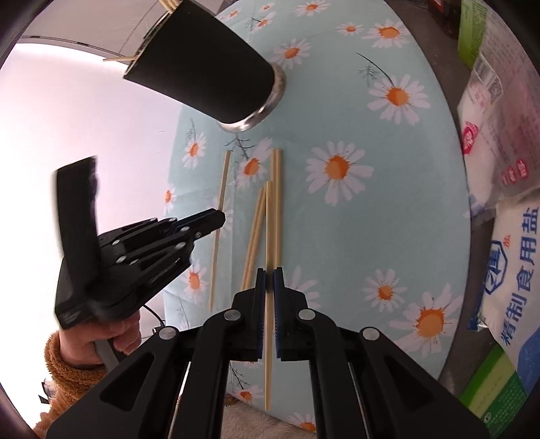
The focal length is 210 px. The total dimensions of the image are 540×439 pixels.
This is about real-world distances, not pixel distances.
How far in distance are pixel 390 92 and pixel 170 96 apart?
0.228 metres

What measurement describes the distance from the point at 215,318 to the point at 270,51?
0.336 m

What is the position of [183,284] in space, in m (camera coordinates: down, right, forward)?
(0.094, -0.133, 0.300)

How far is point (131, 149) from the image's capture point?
3.704 feet

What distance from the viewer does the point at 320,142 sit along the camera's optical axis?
0.186 metres

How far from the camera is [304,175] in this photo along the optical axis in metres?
0.195

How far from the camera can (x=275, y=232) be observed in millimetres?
205

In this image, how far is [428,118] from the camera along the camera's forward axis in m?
0.123

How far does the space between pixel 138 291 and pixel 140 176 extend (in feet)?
4.652

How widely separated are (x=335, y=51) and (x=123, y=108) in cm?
149.5

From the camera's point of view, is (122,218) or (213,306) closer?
(213,306)

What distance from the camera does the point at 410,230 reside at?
0.137m

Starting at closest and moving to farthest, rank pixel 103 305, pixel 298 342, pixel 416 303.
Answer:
pixel 298 342 < pixel 103 305 < pixel 416 303

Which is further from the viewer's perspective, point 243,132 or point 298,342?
point 243,132

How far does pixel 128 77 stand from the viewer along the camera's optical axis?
0.418 feet

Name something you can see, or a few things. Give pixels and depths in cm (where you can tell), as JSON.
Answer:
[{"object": "cup", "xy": [205, 78], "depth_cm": 15.8}, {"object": "green box", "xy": [489, 395]}, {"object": "loose chopsticks", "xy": [277, 203], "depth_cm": 20.8}]

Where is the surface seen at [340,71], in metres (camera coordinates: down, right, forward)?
(-0.169, 0.079, 0.172)

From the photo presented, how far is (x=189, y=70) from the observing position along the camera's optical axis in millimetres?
142
